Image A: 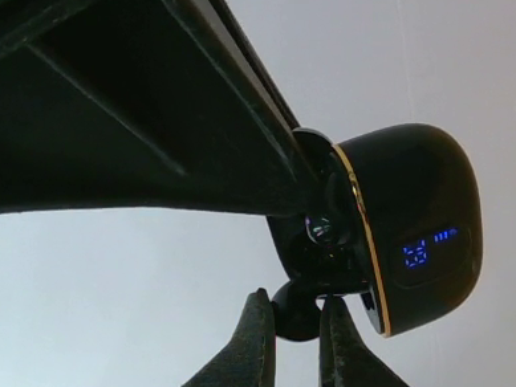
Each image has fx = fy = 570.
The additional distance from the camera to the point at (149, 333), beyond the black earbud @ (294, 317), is 21.4 in.
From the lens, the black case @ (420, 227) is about 4.8 in away.
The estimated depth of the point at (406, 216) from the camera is 4.8 in.
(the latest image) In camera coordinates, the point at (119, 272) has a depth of 26.3 in.
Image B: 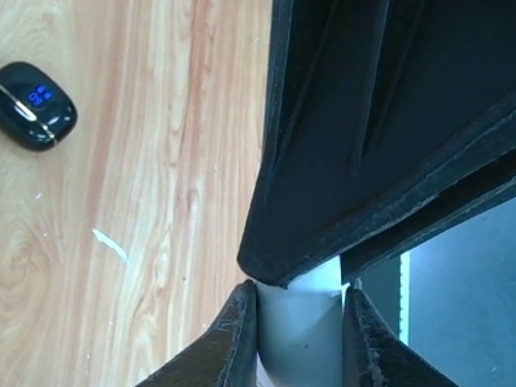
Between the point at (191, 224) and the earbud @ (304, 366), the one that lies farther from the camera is the point at (191, 224).
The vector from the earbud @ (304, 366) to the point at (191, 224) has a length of 11.8 in.
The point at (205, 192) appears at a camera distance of 17.3 in.
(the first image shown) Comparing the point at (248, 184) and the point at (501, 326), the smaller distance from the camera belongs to the point at (248, 184).
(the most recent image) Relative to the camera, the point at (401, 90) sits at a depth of 4.5 in.
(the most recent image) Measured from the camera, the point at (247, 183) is 18.1 in away.
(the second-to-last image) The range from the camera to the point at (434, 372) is 23.9 in.
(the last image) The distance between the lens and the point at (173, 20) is 17.8 in.
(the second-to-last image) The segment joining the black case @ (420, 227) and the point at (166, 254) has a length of 21.9 in.
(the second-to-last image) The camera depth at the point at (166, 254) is 25.9 in.
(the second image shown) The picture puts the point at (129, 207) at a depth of 16.0 in.
